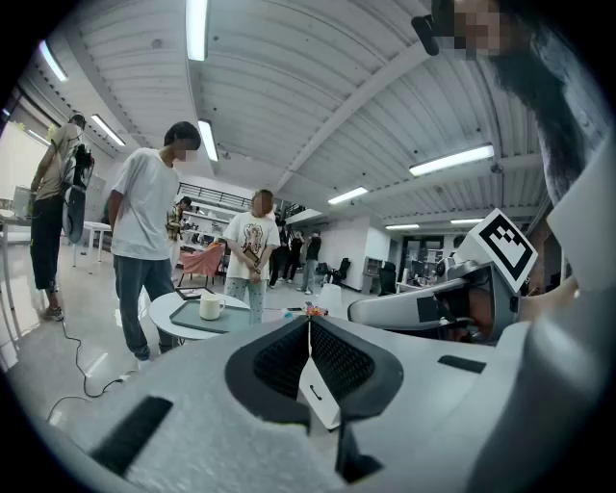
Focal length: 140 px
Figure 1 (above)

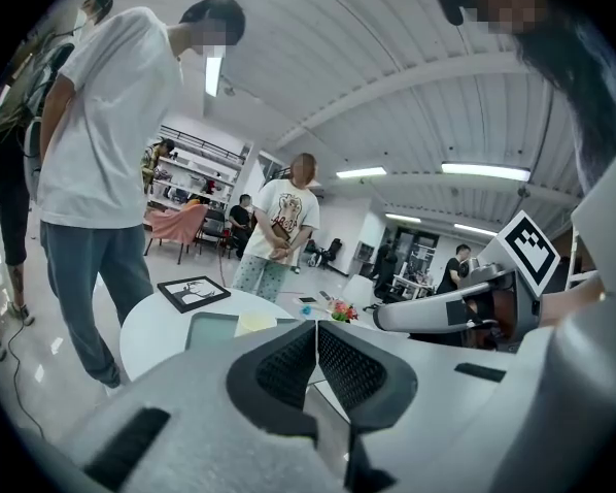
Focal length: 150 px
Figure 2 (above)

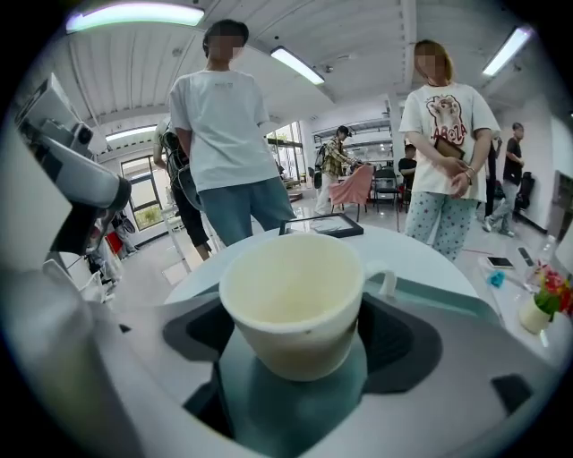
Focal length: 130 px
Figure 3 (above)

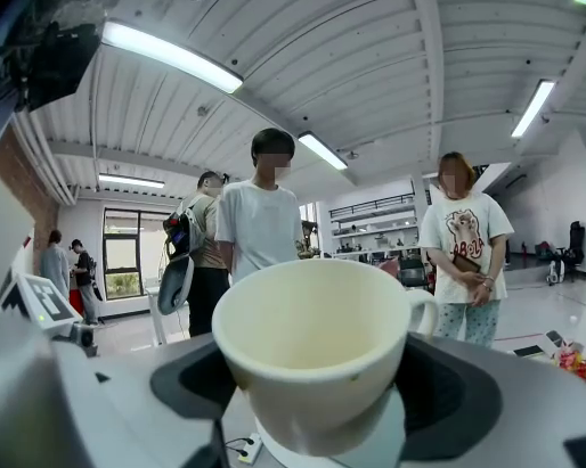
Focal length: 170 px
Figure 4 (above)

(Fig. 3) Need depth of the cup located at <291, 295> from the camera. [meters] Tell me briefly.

Roughly 0.10 m.

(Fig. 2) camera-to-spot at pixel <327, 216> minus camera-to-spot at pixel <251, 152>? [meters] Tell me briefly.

Something like 2.55 m.

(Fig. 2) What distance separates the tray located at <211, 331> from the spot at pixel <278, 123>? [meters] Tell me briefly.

I get 3.60 m.

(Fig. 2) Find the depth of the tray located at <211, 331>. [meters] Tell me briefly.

0.33 m or so.

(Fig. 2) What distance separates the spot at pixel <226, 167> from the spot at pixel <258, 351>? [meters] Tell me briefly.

Around 4.15 m, point to point.

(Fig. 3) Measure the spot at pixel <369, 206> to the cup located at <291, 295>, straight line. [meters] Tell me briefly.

Roughly 3.25 m.

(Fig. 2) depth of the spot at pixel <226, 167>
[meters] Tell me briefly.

About 3.22 m from the camera.

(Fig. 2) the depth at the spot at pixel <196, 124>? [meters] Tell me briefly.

That's 2.83 m.

